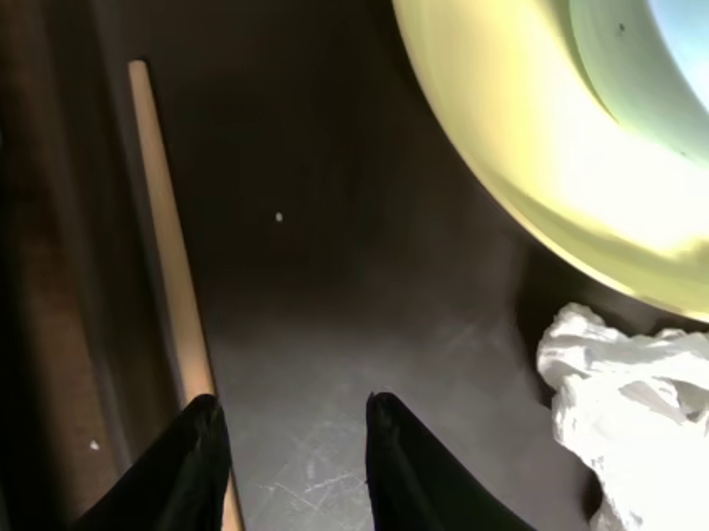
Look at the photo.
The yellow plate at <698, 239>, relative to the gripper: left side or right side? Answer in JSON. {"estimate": "right"}
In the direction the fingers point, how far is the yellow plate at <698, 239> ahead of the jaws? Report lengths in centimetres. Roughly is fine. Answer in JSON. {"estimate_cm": 5}
